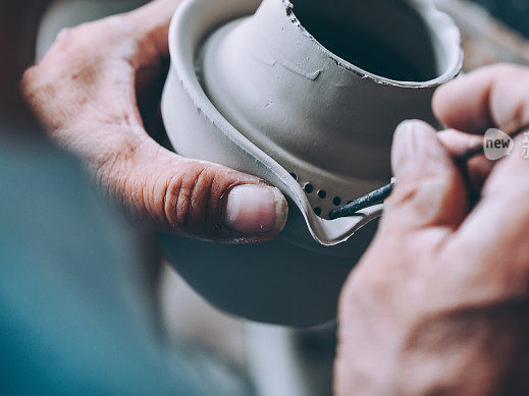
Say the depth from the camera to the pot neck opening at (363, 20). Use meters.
0.257 meters.
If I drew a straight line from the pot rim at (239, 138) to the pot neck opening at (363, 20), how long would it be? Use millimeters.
66 millimeters.
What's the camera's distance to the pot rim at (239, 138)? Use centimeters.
22.4 centimeters.
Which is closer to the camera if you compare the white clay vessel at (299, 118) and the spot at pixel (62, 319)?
The spot at pixel (62, 319).
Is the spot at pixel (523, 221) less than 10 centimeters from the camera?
No.
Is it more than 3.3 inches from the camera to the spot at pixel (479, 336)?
Yes.
